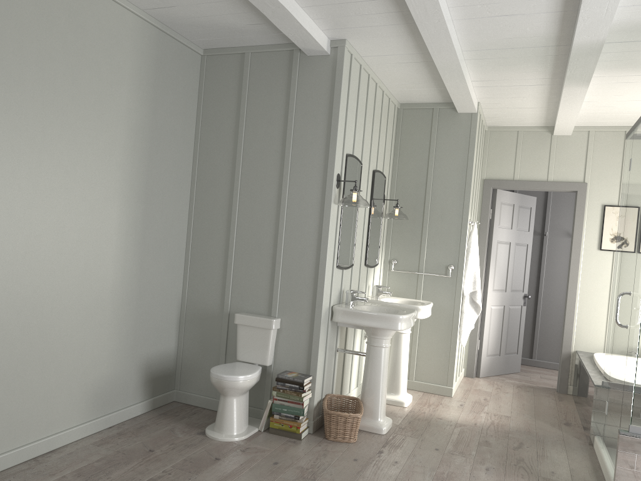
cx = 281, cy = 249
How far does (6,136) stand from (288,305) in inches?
83.7

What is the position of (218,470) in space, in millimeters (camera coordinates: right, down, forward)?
(-365, 1274, 3193)

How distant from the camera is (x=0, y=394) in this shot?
2.91 meters

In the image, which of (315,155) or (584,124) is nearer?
(315,155)

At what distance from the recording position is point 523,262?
649 cm

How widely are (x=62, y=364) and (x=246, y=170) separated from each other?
1868 millimetres

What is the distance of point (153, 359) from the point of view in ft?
13.5

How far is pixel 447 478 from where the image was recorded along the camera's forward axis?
3.36m

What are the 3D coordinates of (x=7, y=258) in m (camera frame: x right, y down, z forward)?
(-1.43, 0.05, 2.88)

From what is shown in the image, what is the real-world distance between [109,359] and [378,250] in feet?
8.68

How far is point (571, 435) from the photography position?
4.39 m

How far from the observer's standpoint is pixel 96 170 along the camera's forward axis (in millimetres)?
3411

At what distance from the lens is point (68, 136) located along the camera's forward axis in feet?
10.4

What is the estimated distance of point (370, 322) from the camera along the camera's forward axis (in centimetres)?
392

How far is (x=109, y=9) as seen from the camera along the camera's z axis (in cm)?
339

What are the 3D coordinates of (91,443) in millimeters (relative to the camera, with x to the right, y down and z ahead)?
(-1178, 1199, 3424)

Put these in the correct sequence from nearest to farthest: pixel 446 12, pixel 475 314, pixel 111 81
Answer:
pixel 446 12
pixel 111 81
pixel 475 314

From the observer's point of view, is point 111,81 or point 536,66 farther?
point 536,66

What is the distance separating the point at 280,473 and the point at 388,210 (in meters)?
3.01

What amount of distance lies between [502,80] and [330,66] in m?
1.54

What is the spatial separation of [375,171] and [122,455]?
3.02m

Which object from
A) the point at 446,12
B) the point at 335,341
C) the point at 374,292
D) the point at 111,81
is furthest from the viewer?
the point at 374,292

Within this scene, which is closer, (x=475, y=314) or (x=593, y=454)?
(x=593, y=454)
